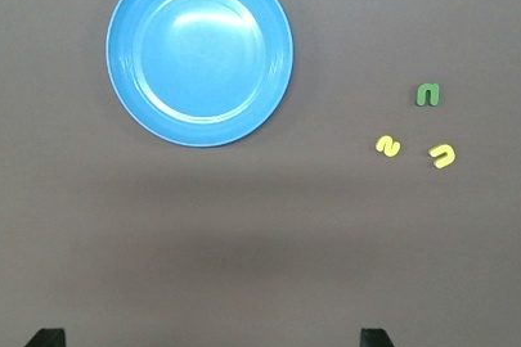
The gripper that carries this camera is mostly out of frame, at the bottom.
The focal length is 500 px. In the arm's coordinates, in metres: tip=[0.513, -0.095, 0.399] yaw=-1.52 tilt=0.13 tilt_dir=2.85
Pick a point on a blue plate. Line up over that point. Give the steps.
Blue plate: at (200, 43)
Spot straight below the gripper: (252, 131)
Error right in the picture ≈ -0.054 m
Error up in the picture ≈ 0.098 m
Picture right, in the arm's axes = (cos(yaw), sin(yaw)) = (cos(-1.52), sin(-1.52)) = (0.051, -0.999)
Picture up, in the arm's axes = (-sin(yaw), cos(yaw)) = (0.999, 0.051)
Move = error right · picture right + error up · picture up = -0.054 · (0.051, -0.999) + 0.098 · (0.999, 0.051) = (0.095, 0.059) m
New position = tip + move = (0.513, -0.095) + (0.095, 0.059) = (0.608, -0.036) m
Distance to move = √(0.095² + 0.059²) = 0.112 m
Lined up before the move (within 0.02 m)? 0.112 ≥ 0.02, so no
